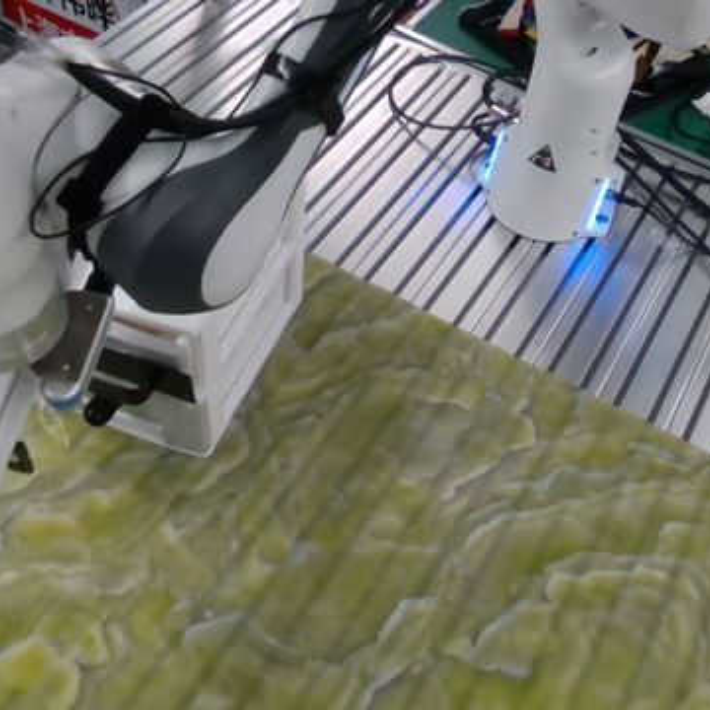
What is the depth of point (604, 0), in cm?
87.7
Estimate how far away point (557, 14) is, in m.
0.93
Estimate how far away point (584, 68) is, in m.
0.95
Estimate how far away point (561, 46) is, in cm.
94.4
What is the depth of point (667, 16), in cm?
83.9
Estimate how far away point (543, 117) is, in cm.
101.0
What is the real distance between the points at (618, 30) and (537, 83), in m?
0.10
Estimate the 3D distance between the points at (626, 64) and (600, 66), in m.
0.04
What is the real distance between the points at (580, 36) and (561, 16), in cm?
3.4
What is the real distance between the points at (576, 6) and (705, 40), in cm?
13.9
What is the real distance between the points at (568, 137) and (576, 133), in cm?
1.0
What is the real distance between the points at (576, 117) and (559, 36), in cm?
9.2
